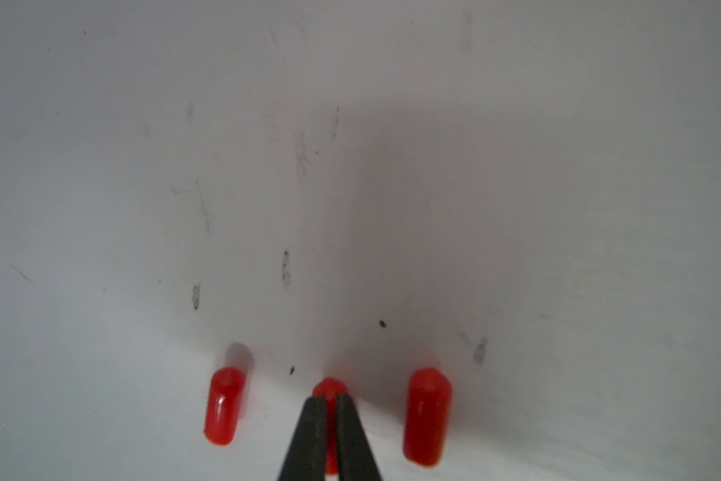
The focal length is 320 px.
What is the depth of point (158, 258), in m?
0.129
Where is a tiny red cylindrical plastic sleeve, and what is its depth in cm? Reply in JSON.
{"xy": [428, 385], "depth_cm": 8.8}
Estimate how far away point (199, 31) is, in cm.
11.8
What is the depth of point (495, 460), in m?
0.091
